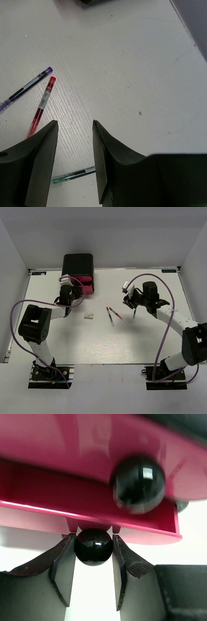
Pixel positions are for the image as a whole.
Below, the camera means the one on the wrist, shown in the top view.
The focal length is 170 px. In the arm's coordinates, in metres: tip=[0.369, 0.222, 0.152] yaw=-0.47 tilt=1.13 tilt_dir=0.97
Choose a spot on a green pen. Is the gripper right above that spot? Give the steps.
Green pen: pixel (74, 174)
Where the gripper would land: (55, 133)
Offset right in the picture: about 0.033 m
Offset up in the picture: about -0.066 m
Picture right, in the arm's axes = (cos(yaw), sin(yaw)) = (cos(-0.47), sin(-0.47)) = (0.892, -0.453)
Picture up, in the arm's axes = (-sin(yaw), cos(yaw)) = (0.453, 0.892)
Move = offset right * picture right + offset up * picture up = 0.033 * (0.892, -0.453) + (-0.066) * (0.453, 0.892) = (0.000, -0.074) m
Target = tip + move = (0.369, 0.222) + (0.000, -0.074) = (0.369, 0.148) m
Length of the move = sqrt(0.000^2 + (-0.074)^2) = 0.074 m
Lined up (within 0.02 m)? 0.074 >= 0.02, so no
